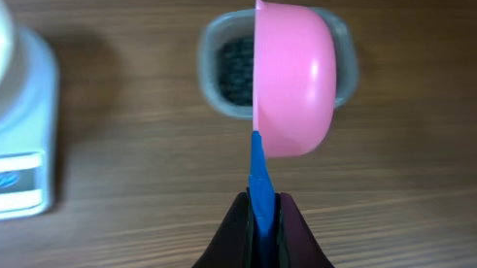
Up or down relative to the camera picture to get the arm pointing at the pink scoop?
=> up
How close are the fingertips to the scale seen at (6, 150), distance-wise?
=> 13.8in
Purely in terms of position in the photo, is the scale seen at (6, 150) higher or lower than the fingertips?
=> higher
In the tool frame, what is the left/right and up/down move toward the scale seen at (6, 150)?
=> left 10.5in / down 4.6in
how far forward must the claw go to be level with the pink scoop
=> 1.3in
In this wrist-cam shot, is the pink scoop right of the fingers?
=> yes
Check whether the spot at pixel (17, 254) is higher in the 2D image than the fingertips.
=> no
